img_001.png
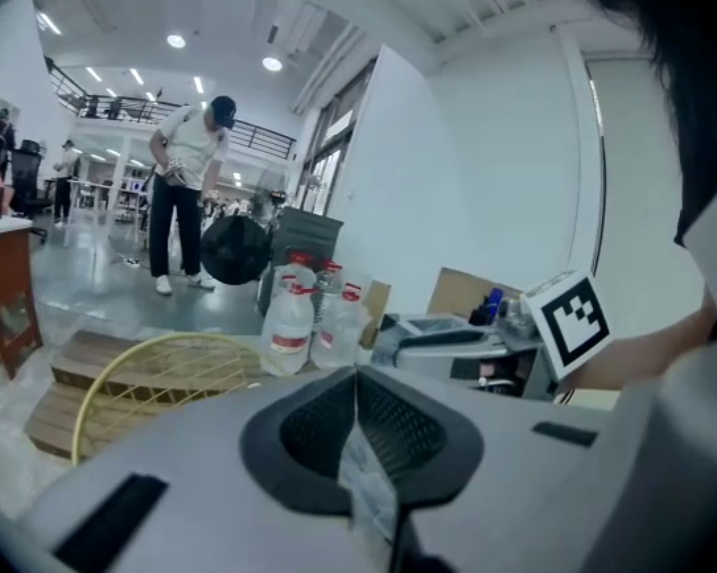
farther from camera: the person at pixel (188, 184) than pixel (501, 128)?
Yep.
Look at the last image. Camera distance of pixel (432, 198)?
46.1 inches.
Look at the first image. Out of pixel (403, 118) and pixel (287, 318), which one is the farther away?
Pixel (403, 118).
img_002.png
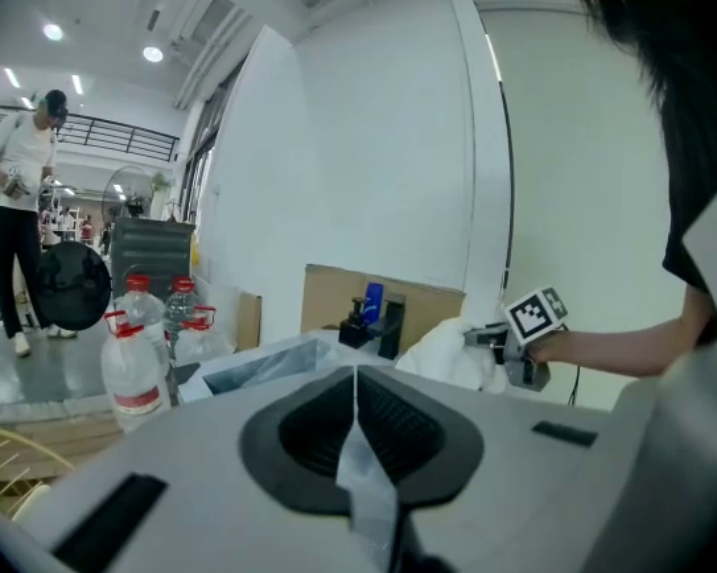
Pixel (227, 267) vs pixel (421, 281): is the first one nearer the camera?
Nope.
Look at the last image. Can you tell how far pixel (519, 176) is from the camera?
19.7 inches.
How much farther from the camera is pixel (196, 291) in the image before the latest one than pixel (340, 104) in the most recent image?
29.8 inches.
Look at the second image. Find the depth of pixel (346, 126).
26.7 inches.
